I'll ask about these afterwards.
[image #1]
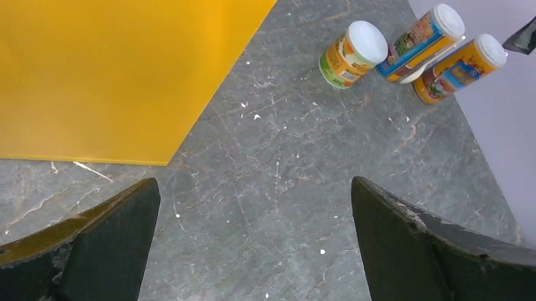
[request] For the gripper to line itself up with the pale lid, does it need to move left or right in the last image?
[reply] Right
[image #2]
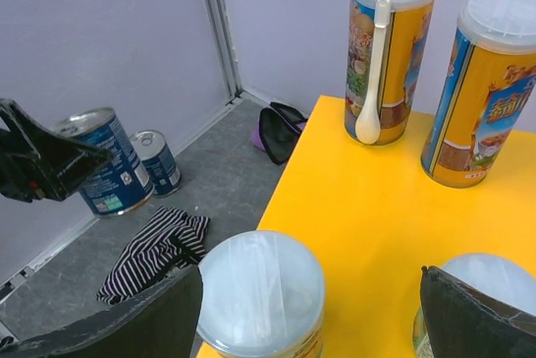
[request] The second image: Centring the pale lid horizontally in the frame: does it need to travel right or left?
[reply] Left
